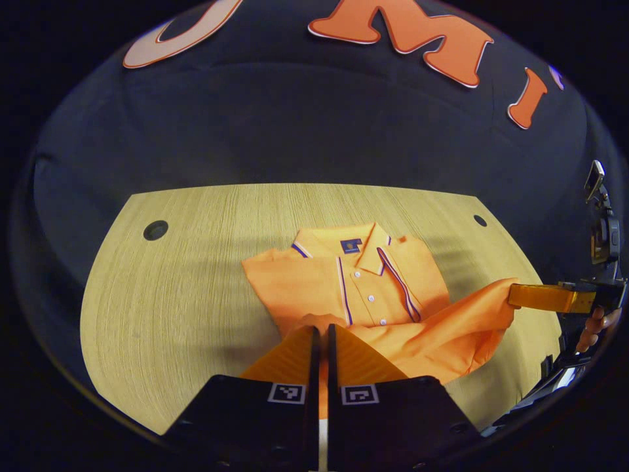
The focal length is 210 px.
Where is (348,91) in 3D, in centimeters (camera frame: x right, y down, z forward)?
(5.4, -28.3, 27.6)

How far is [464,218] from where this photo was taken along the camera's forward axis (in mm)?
506

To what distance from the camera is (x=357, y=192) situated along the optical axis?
1.641ft

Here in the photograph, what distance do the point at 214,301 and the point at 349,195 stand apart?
0.383 meters

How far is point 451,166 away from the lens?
1.484 feet

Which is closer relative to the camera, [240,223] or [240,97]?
[240,97]

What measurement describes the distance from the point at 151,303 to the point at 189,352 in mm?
108

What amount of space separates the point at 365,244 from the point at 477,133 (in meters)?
0.452

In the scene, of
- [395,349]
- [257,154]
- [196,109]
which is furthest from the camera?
[257,154]

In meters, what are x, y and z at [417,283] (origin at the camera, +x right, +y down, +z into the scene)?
(0.171, 0.089, 0.310)

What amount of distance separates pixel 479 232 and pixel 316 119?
54.8cm

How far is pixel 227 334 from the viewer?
23.1 centimetres

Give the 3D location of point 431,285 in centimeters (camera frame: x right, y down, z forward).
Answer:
(19.8, 9.5, 30.7)

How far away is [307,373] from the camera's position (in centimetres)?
7.8

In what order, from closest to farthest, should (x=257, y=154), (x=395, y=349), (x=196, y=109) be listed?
1. (x=395, y=349)
2. (x=196, y=109)
3. (x=257, y=154)

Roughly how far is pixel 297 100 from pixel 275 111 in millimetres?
44

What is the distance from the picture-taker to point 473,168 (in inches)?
18.14

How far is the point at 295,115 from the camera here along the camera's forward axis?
315mm

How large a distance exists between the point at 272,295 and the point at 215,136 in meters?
0.339

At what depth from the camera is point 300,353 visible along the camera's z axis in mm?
99

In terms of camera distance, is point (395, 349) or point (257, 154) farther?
point (257, 154)

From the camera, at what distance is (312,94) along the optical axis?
0.280 m

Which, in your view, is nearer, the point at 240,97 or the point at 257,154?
the point at 240,97
